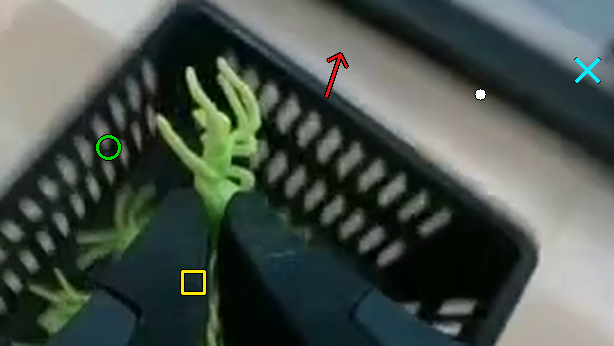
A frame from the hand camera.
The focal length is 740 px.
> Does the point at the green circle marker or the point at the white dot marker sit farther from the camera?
point at the white dot marker
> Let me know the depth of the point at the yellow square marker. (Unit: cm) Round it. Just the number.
8
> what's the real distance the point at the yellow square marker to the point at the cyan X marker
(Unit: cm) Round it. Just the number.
23
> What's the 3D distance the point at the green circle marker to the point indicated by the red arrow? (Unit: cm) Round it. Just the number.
10
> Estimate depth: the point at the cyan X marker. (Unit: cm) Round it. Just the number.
28
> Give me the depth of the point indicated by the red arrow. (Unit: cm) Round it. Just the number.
27
